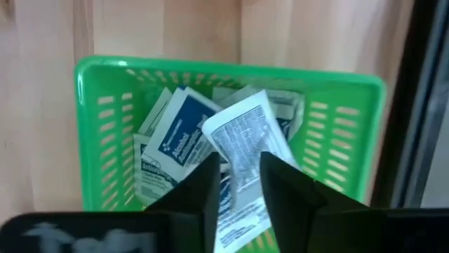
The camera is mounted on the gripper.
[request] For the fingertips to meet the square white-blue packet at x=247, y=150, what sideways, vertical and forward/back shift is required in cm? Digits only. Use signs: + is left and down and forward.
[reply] -0.2, -0.2, +1.2
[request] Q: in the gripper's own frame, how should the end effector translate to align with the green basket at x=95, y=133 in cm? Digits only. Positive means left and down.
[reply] +7.2, -1.4
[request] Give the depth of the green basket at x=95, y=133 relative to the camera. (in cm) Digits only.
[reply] 10.9
